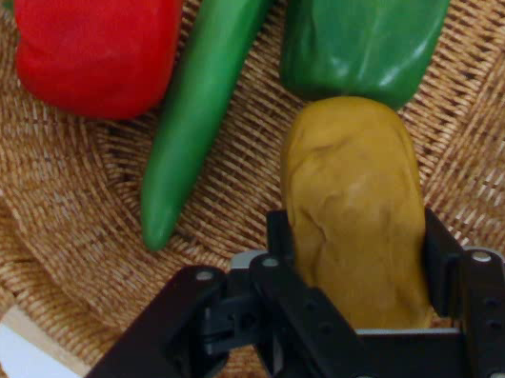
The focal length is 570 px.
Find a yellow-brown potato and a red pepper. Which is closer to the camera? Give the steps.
Yellow-brown potato: at (356, 214), depth ≈ 17.4 cm
Red pepper: at (96, 28), depth ≈ 21.7 cm
Comparison: 17.4 < 21.7
Answer: yellow-brown potato
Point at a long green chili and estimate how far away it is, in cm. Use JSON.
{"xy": [202, 90], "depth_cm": 25.9}
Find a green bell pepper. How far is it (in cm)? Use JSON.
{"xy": [367, 14], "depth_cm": 23.4}
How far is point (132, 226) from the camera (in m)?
0.29
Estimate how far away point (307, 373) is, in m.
0.11
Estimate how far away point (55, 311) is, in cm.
25.2
